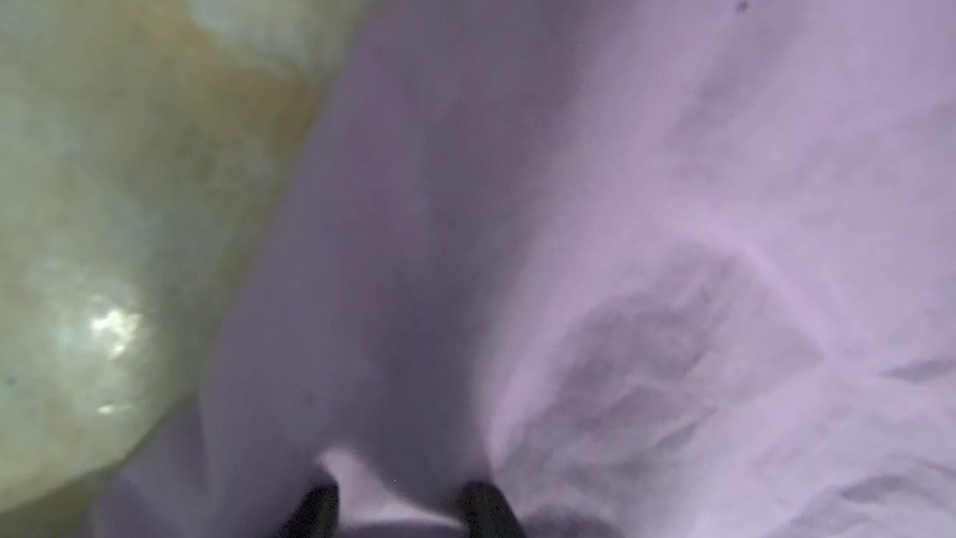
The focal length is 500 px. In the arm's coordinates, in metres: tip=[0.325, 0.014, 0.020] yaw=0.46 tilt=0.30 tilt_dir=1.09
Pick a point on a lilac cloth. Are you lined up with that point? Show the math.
Lilac cloth: at (674, 260)
Spot straight below the gripper: (418, 503)
Offset right in the picture ≈ 0.049 m
Offset up in the picture ≈ 0.043 m
Picture right, in the arm's axes = (cos(yaw), sin(yaw)) = (cos(0.46), sin(0.46)) = (0.896, 0.444)
Picture up, in the arm's axes = (-sin(yaw), cos(yaw)) = (-0.444, 0.896)
Move = offset right × picture right + offset up × picture up = 0.049 × (0.896, 0.444) + 0.043 × (-0.444, 0.896) = (0.025, 0.060) m
Goal = tip + move = (0.325, 0.014) + (0.025, 0.060) = (0.350, 0.074) m
Distance to move = √(0.025² + 0.060²) = 0.065 m
Lined up (within 0.02 m)? 0.065 ≥ 0.02, so no
